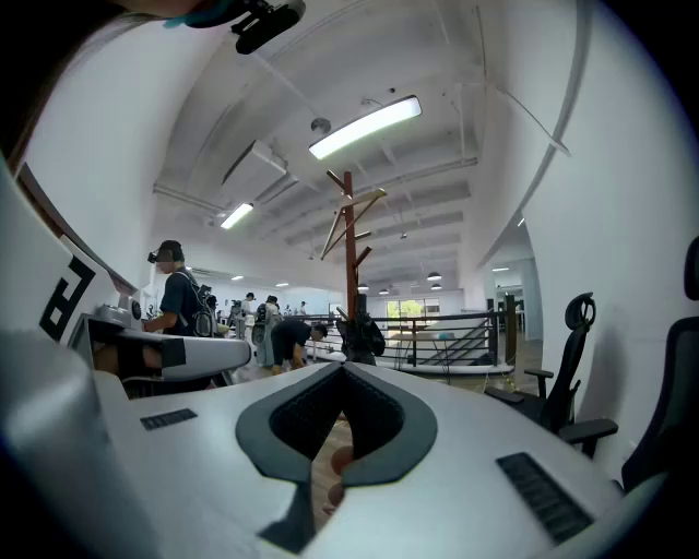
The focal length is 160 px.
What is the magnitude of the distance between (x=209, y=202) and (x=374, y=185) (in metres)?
2.980

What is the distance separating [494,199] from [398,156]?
1.586 metres

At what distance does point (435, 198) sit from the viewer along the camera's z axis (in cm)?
311.2

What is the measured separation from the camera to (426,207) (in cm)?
342.1

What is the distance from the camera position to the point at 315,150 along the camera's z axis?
1503 millimetres

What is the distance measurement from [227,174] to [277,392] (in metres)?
2.638

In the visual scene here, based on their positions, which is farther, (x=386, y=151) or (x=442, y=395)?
(x=386, y=151)

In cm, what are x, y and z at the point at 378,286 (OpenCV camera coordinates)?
(107.5, 28.1, 565.9)

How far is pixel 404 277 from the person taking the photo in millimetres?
5387

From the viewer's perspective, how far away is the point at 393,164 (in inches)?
89.75

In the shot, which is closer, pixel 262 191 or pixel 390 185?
pixel 262 191

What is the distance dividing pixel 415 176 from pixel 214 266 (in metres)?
4.734

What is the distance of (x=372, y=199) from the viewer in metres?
0.379

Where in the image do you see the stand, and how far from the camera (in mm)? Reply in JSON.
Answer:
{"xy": [350, 251], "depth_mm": 530}

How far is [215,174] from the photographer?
182.3 cm

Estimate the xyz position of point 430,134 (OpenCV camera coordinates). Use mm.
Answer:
(1165, -2011, 1723)

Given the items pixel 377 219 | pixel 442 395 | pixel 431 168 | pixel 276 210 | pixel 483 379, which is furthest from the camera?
pixel 377 219

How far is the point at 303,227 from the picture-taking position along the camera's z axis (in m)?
4.163

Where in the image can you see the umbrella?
[358, 333]
